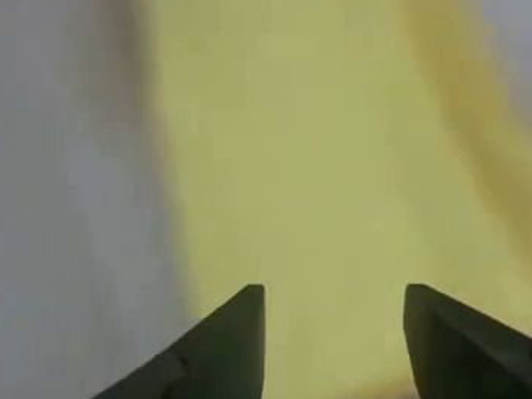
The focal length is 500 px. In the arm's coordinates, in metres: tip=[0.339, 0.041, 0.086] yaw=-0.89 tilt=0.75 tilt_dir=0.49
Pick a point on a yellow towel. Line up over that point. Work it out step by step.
Yellow towel: at (367, 183)
Where the gripper would land: (271, 350)
Offset right in the image ≈ 0.045 m
Offset up in the image ≈ 0.077 m
Image right, in the arm's axes = (cos(yaw), sin(yaw)) = (cos(-0.89), sin(-0.89)) = (0.629, -0.777)
Image up, in the arm's axes = (-sin(yaw), cos(yaw)) = (0.777, 0.629)
Move = offset right × image right + offset up × image up = 0.045 × (0.629, -0.777) + 0.077 × (0.777, 0.629) = (0.088, 0.013) m
Goal = tip + move = (0.339, 0.041) + (0.088, 0.013) = (0.427, 0.054) m
Length of the move = √(0.088² + 0.013²) = 0.089 m
Lined up already (within 0.02 m)? 0.089 ≥ 0.02, so no
